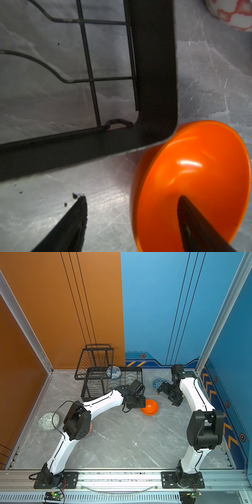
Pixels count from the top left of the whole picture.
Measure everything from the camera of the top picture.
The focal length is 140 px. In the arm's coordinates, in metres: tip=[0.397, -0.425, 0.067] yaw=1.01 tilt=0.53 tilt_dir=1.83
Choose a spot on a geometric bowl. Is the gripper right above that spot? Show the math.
Geometric bowl: pixel (235, 15)
Where the gripper would land: (132, 205)
Error right in the image ≈ 0.098 m
Error up in the image ≈ 0.136 m
Image right, in the arm's axes = (cos(yaw), sin(yaw)) = (cos(1.01), sin(1.01)) = (0.532, 0.847)
Image up, in the arm's axes = (-sin(yaw), cos(yaw)) = (-0.847, 0.532)
Move = error right * image right + error up * image up = 0.098 * (0.532, 0.847) + 0.136 * (-0.847, 0.532) = (-0.063, 0.155) m
Target = tip + move = (0.397, -0.425) + (-0.063, 0.155) = (0.334, -0.270) m
Distance to move = sqrt((-0.063)^2 + 0.155^2) = 0.167 m
Lined up (within 0.02 m)? 0.167 >= 0.02, so no
